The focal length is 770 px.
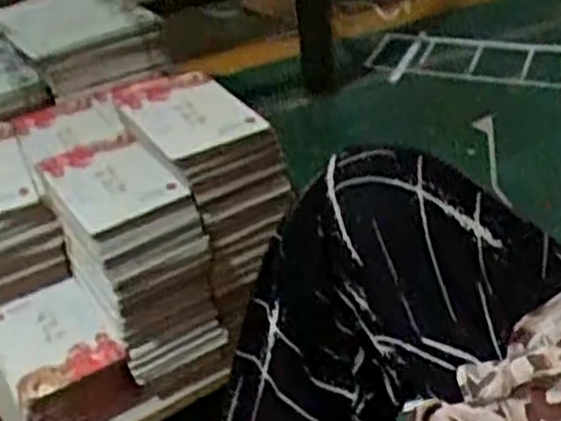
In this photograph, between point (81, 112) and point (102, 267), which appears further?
point (81, 112)

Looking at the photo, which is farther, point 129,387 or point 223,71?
point 223,71

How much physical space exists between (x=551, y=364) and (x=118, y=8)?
2.110 feet

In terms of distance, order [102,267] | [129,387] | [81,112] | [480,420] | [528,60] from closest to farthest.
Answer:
[480,420] → [102,267] → [129,387] → [81,112] → [528,60]

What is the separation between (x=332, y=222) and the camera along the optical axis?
0.434 m

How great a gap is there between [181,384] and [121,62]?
1.107ft

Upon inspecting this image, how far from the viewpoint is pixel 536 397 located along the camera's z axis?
14.01 inches

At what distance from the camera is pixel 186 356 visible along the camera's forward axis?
0.686 m

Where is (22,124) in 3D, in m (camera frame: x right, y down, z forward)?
(-0.260, -0.086, 0.767)

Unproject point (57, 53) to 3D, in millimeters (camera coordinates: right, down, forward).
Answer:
(-236, -166, 808)

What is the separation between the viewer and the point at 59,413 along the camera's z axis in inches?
25.27

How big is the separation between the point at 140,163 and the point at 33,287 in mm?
184

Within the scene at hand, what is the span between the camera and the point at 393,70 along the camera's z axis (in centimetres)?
143.2

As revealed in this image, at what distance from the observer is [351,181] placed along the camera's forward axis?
17.16 inches

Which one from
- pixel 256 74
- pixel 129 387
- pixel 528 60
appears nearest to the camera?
pixel 129 387

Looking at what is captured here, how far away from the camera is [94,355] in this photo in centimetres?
66.1

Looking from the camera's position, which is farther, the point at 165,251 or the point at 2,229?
the point at 2,229

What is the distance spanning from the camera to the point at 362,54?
149.8 cm

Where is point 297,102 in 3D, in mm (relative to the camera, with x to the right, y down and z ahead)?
(31, -200, 1430)

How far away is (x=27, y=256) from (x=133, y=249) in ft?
0.529

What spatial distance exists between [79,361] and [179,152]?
202 millimetres

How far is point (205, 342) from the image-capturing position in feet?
2.264

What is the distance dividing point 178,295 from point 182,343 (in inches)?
2.11
